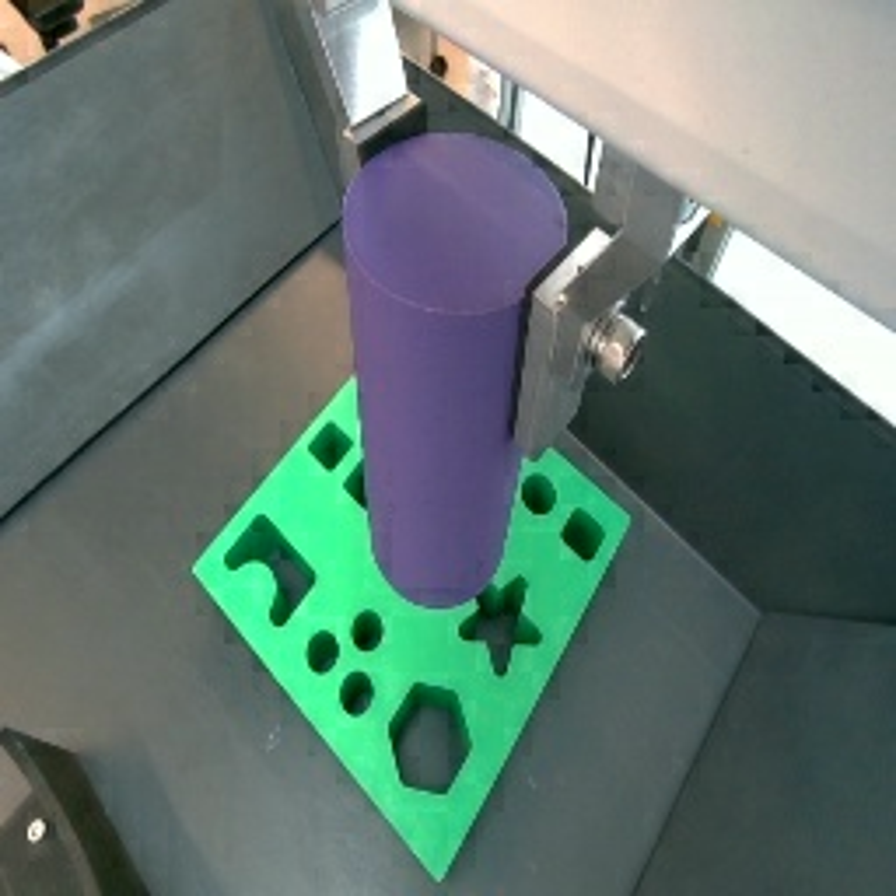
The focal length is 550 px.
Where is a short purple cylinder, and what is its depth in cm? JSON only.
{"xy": [446, 236], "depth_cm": 11.8}
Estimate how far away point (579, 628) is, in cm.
42.5
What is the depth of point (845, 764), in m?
0.33
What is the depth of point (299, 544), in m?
0.40
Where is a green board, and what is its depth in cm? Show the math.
Location: (379, 673)
Edge pixels: (230, 522), (542, 690)
Size in the image = sqrt((542 - 230)^2 + (690 - 522)^2) = 354 px
Real size: about 23.8 cm
Depth = focal length * real size / size in the image = 550 * 23.8 / 354 = 37.0 cm
